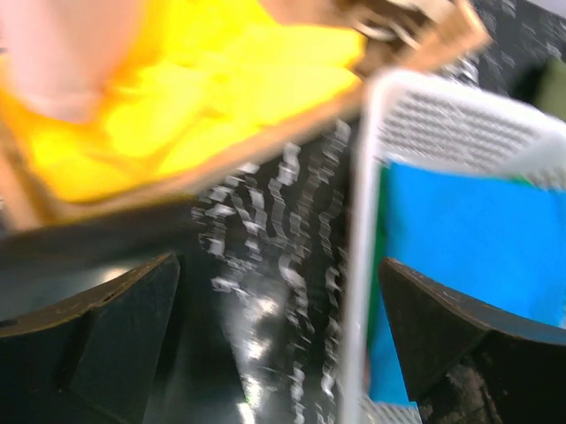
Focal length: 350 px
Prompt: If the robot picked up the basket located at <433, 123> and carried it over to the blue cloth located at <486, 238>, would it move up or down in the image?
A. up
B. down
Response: B. down

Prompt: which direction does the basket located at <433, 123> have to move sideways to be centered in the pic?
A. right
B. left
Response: B. left

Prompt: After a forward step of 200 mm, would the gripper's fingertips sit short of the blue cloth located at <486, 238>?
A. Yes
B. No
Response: B. No

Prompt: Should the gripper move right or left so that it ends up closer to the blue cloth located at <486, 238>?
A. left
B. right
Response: B. right

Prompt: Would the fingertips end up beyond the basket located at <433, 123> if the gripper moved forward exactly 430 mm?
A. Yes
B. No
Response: A. Yes

